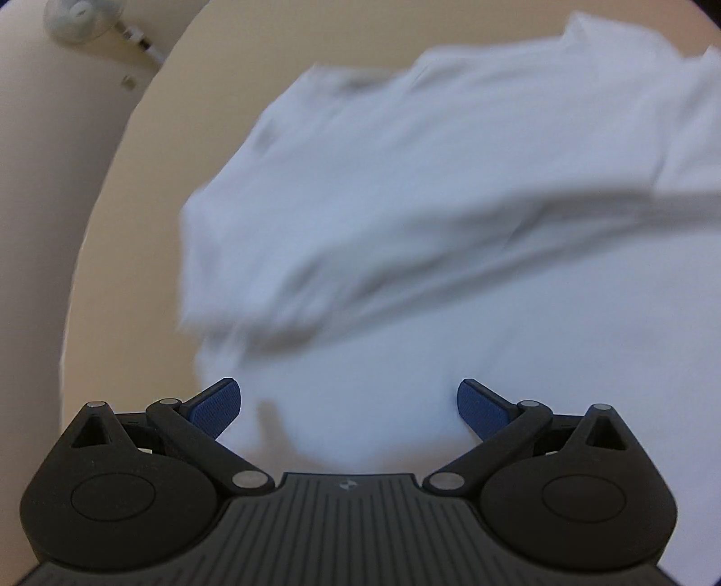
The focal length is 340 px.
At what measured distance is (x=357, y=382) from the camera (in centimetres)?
17.5

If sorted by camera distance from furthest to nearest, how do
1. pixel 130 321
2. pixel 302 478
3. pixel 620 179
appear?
pixel 130 321
pixel 620 179
pixel 302 478

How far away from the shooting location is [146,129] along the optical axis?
0.393 metres

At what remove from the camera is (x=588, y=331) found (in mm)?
128

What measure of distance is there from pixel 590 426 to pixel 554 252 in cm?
9.5

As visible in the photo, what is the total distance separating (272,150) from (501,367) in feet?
0.721

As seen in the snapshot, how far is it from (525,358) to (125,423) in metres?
0.158

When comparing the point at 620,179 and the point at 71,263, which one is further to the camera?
the point at 71,263

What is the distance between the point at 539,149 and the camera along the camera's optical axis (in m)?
0.160

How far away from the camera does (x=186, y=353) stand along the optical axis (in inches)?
8.74

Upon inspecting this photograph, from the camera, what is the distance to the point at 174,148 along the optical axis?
0.322 m

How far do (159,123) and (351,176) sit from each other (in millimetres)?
386

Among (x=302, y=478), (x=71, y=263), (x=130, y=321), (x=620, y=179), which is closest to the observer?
(x=302, y=478)

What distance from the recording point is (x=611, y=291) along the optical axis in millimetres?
127

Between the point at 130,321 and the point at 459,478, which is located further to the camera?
the point at 130,321

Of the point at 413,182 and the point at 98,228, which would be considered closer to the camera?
the point at 413,182

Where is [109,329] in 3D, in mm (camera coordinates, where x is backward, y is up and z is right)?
(-280, -16, -260)

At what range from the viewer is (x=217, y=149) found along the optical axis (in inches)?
10.93

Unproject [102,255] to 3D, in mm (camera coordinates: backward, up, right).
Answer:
(-329, 73, -323)

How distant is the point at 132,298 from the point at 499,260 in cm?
30.9

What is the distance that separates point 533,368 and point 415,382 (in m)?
0.057

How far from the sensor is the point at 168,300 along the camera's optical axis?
243 millimetres

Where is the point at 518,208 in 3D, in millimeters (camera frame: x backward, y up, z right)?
(-156, 54, 80)
